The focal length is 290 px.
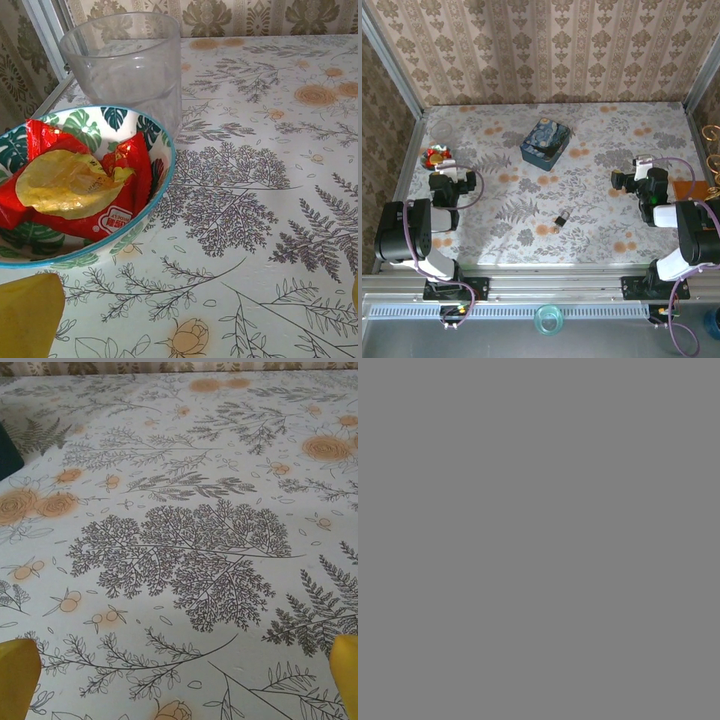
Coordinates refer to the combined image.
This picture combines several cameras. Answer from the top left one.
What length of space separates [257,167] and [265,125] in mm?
55

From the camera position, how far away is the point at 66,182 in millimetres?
169

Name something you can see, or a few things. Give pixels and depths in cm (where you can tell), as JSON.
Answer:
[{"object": "leaf-patterned bowl", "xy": [162, 160], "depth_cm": 17.6}, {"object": "clear glass", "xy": [124, 63]}]

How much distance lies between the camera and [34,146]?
20.2cm

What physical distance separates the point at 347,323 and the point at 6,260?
0.17 meters

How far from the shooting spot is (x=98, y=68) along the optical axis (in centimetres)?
18.9

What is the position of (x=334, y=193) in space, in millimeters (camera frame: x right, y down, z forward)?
(110, 10, 198)

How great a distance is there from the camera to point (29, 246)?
176 millimetres

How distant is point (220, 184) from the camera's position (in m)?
0.22

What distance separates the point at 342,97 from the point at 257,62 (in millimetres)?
114

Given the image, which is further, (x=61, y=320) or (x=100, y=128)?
(x=100, y=128)

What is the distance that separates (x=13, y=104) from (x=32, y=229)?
0.26m

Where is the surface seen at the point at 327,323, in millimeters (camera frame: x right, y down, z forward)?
(77, 75, 143)

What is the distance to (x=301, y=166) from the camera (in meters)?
0.22

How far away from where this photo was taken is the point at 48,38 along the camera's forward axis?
0.43 metres

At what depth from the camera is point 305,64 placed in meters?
0.33

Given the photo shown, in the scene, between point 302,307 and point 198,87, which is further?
point 198,87

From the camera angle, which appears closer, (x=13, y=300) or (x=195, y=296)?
(x=13, y=300)
